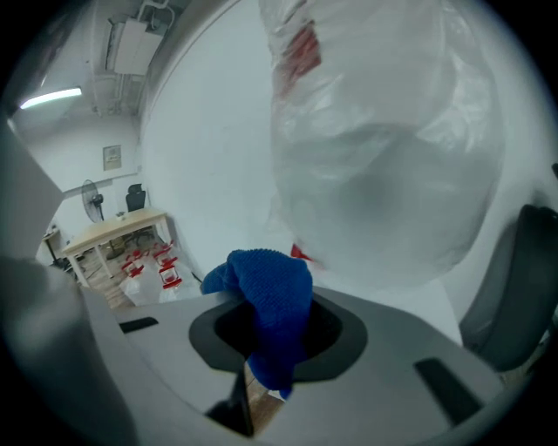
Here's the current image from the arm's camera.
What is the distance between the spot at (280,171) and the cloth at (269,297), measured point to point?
31 centimeters

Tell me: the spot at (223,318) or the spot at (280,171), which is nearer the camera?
The spot at (223,318)

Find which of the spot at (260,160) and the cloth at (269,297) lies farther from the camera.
The spot at (260,160)

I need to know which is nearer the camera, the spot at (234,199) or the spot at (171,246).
The spot at (234,199)

